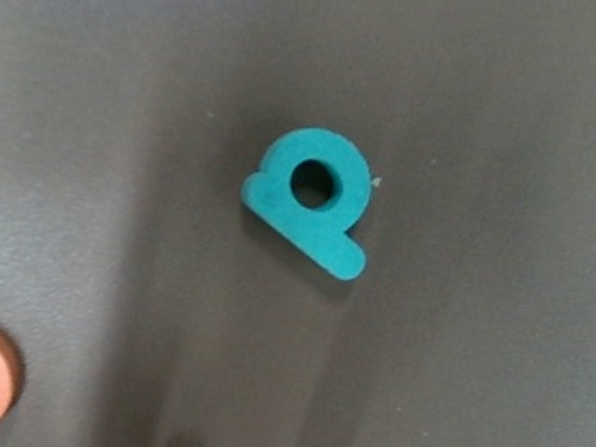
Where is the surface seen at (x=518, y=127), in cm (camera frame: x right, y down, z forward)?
(5.1, -2.2, 16.3)

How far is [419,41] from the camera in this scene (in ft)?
0.510

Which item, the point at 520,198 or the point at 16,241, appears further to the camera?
the point at 520,198

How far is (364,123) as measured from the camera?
15.4cm

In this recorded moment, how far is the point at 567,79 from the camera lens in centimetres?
16.5

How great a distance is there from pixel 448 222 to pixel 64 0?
97 millimetres

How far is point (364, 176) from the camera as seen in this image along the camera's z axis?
14.6cm

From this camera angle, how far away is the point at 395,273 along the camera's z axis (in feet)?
0.517

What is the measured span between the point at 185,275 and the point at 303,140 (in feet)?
0.127

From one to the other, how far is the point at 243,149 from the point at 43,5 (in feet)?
0.165

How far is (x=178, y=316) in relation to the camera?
14.6 centimetres

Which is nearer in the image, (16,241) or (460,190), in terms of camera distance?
(16,241)

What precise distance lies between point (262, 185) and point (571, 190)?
7.7 centimetres

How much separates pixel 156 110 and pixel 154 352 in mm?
53

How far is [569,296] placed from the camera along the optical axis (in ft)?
0.553

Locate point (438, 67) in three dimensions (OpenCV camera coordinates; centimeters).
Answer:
(3.1, -3.5, 15.7)

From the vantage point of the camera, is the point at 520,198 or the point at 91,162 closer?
the point at 91,162

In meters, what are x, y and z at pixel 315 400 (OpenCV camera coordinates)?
(0.004, 0.042, 0.155)

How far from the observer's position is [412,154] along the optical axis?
0.157m

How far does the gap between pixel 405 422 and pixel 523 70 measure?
8.7 cm

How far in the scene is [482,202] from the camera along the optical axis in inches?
6.36
